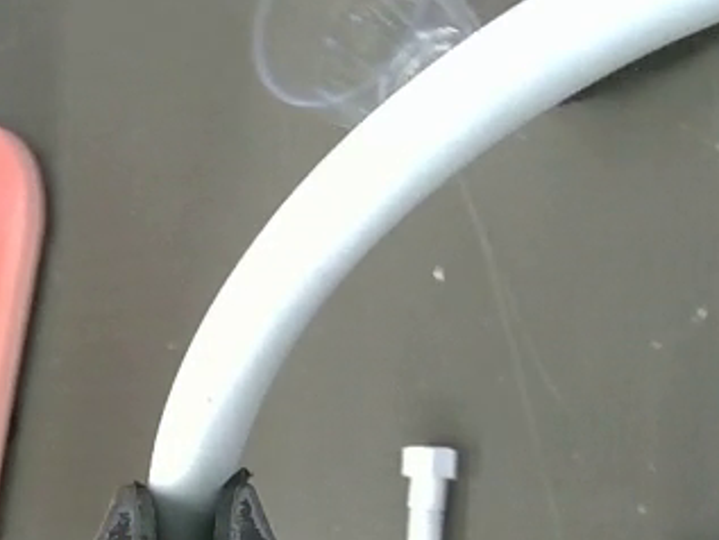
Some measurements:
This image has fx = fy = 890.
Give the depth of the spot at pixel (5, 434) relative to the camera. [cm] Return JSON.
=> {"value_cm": 56.6}
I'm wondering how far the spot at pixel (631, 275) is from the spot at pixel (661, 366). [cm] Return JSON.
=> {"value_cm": 3.9}
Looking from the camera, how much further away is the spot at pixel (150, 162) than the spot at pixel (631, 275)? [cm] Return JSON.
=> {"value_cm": 17.5}
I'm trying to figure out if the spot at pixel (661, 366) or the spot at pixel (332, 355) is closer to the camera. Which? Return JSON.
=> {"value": "spot at pixel (661, 366)"}
